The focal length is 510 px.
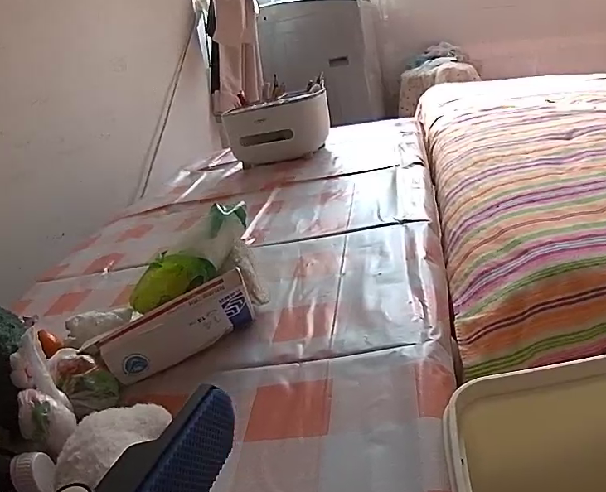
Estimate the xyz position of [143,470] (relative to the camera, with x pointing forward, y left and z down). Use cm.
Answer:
(8.5, 3.2, 4.0)

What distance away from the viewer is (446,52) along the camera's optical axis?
2441 millimetres

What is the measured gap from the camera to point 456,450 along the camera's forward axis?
241 mm

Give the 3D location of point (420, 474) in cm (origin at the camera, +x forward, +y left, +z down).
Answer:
(24.5, -5.7, 12.0)

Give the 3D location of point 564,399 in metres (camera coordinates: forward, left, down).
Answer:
(0.275, -0.158, 0.097)

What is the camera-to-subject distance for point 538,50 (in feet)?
8.054

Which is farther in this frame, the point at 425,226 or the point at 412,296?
the point at 425,226

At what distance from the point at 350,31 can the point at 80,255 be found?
176.6cm

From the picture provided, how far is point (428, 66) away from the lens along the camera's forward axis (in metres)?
2.371

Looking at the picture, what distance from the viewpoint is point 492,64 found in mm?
2541

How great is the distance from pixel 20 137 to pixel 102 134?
11.70 inches

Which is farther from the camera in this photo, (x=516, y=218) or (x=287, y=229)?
(x=287, y=229)

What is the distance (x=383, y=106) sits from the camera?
2.609 metres

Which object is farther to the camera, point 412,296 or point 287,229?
point 287,229

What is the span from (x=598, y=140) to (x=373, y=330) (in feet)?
1.818

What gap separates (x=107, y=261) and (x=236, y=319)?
376mm

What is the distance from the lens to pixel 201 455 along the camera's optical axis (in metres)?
0.100

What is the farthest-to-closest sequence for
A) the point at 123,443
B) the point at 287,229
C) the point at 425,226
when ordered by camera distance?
the point at 287,229
the point at 425,226
the point at 123,443

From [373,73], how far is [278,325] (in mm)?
2122

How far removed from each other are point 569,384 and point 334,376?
0.516 ft

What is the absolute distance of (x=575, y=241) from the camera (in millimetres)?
419

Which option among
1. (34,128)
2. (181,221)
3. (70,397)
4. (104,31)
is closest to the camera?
(70,397)

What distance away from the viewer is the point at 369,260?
1.655 feet
